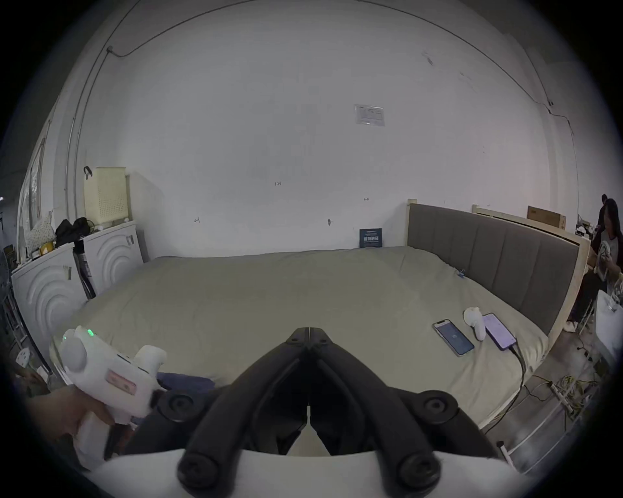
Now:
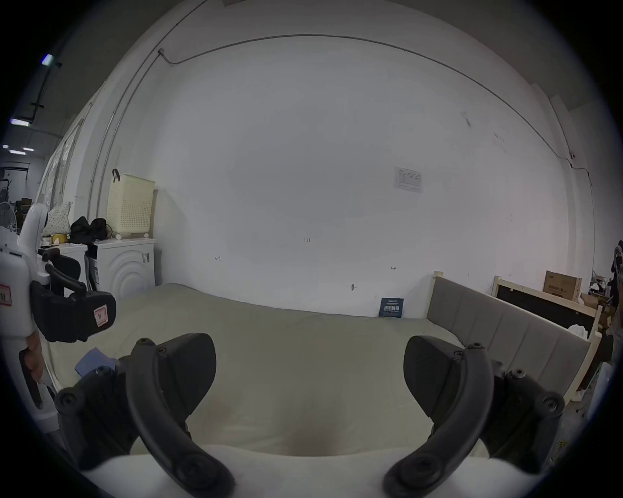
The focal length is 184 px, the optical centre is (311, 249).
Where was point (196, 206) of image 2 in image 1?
[168, 177]
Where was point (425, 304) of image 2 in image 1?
[403, 232]
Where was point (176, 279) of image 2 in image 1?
[162, 252]
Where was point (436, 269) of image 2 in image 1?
[410, 197]
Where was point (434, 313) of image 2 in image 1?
[413, 239]
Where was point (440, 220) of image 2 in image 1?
[407, 150]
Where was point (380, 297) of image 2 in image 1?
[358, 229]
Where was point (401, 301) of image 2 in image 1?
[379, 230]
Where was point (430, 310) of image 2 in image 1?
[408, 236]
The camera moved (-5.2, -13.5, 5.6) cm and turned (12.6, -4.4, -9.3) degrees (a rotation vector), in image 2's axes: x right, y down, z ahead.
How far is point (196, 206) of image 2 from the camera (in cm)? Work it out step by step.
Same point in image 1: (168, 177)
Lens distortion: too large to triangulate
Depth by eye ≈ 121.2 cm
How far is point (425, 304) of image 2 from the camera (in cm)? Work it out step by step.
Same point in image 1: (403, 232)
Lens distortion: too large to triangulate
Depth by eye ≈ 119.1 cm
